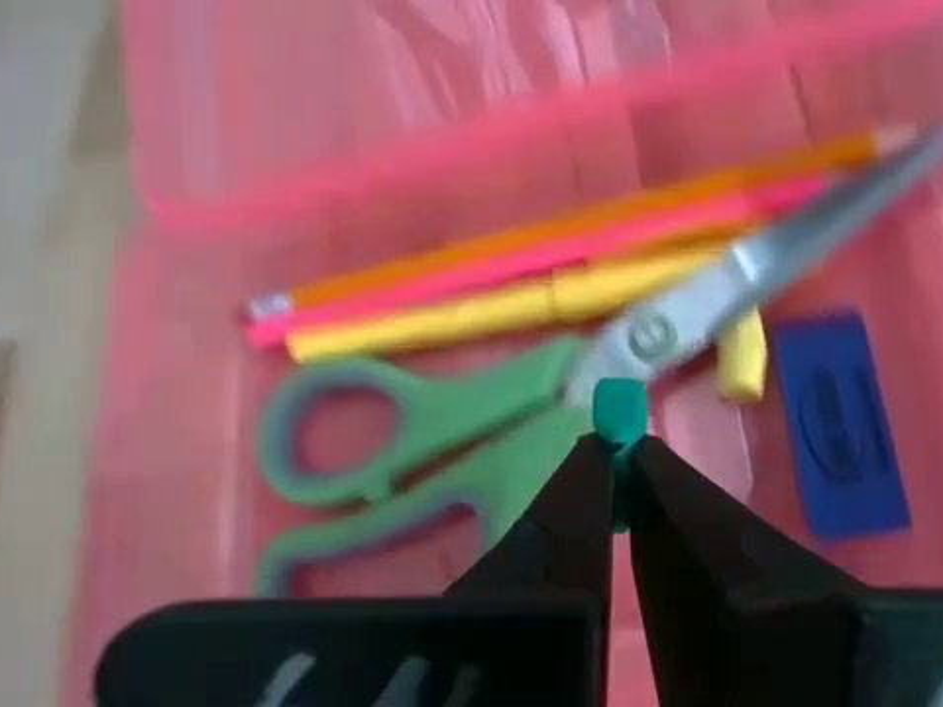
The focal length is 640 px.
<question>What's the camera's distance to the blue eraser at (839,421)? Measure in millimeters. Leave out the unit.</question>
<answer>137</answer>
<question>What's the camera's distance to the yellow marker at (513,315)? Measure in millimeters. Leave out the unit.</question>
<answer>159</answer>
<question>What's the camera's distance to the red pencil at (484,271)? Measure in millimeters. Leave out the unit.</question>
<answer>164</answer>
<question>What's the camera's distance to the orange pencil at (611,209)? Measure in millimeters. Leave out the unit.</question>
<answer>163</answer>
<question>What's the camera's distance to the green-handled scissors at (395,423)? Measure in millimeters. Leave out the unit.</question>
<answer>167</answer>
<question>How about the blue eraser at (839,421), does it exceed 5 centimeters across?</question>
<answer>No.</answer>
